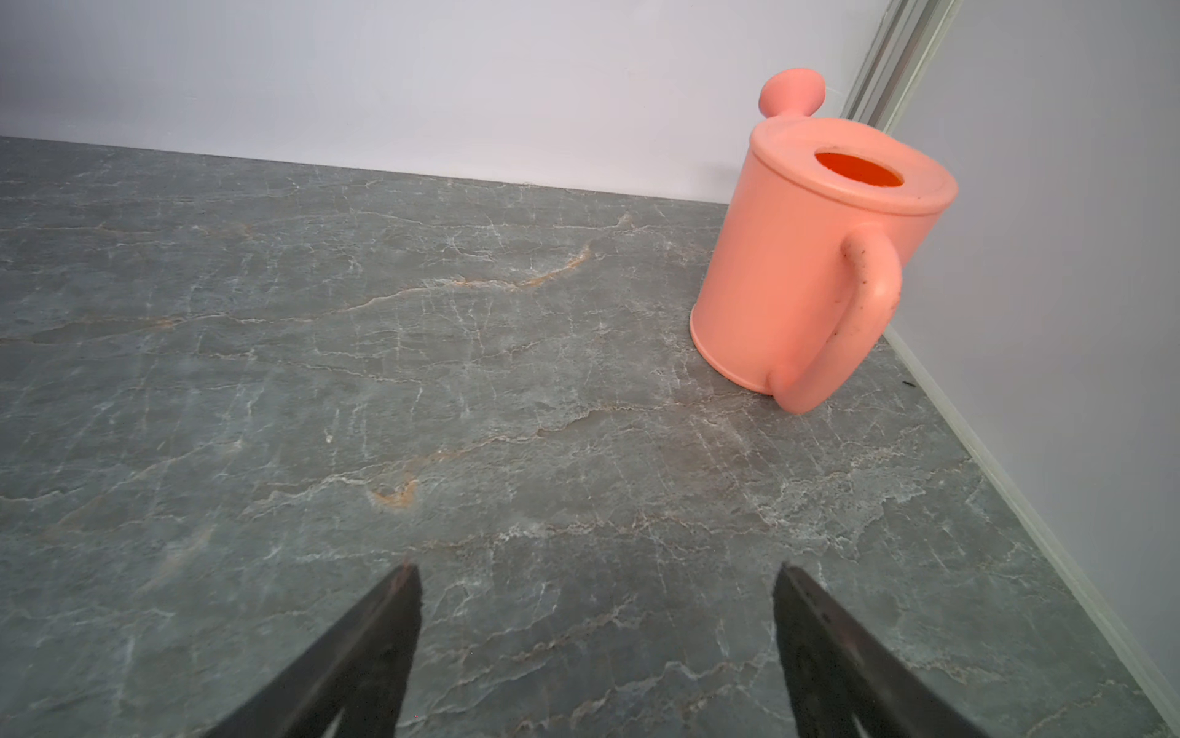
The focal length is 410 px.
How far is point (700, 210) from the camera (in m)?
0.406
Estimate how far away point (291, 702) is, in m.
0.062
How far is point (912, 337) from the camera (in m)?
0.349
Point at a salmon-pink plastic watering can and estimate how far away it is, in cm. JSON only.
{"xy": [842, 198], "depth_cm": 17.4}
